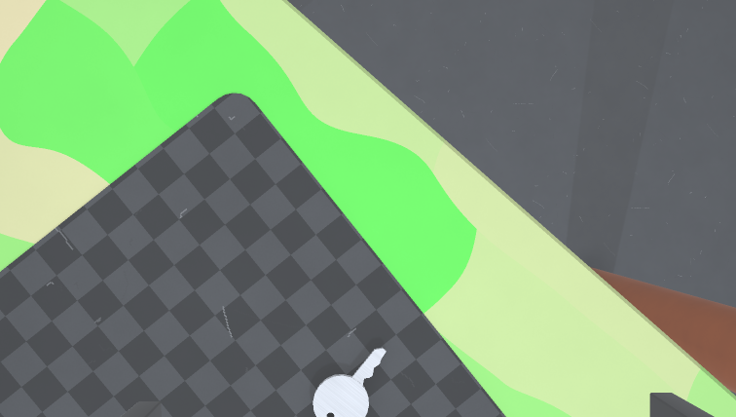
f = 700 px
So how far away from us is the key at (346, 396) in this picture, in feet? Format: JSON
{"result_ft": 1.1}

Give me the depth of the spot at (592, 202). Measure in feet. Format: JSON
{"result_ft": 4.2}

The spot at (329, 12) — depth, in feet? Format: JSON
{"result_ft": 4.2}

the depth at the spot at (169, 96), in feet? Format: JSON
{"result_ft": 1.1}

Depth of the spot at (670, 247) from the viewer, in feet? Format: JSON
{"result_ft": 4.3}

